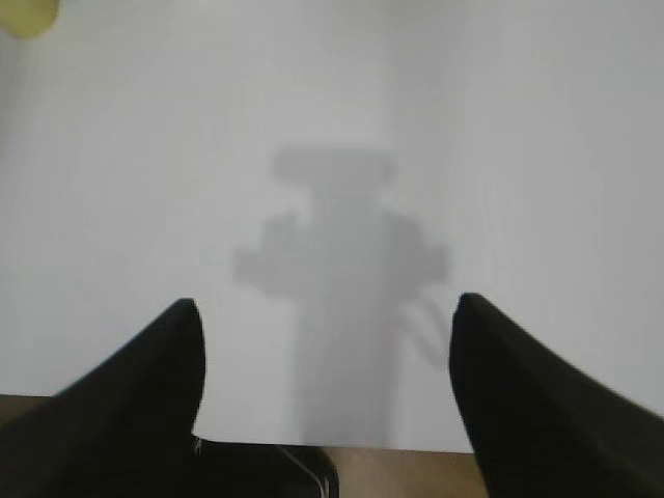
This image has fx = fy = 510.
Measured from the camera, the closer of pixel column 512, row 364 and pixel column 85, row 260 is pixel column 512, row 364.
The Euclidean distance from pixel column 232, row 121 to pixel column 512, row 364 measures 340 mm.
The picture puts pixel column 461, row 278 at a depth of 361 mm.
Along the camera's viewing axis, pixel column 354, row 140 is 385 mm out.
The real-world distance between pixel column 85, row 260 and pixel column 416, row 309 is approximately 245 mm.
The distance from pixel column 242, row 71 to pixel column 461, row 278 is 231 mm.
